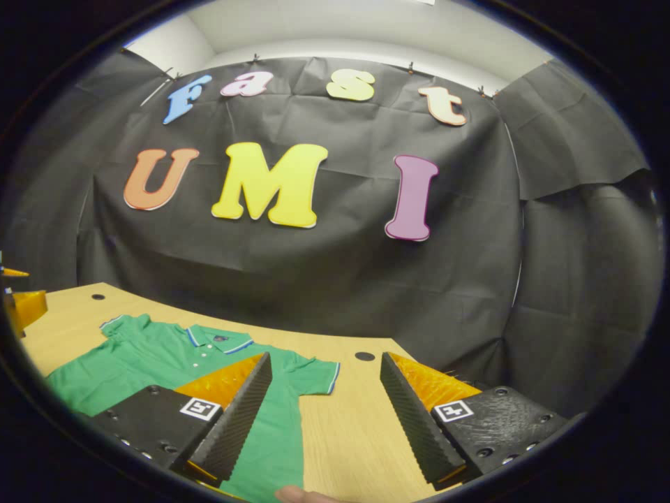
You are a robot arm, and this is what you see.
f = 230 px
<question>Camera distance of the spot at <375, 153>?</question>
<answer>About 67.2 centimetres</answer>
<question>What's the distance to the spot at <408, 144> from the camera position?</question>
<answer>About 67.8 centimetres</answer>
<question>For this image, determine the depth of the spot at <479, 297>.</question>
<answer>About 62.5 centimetres</answer>
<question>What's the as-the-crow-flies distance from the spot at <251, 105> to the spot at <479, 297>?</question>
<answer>About 115.6 centimetres</answer>
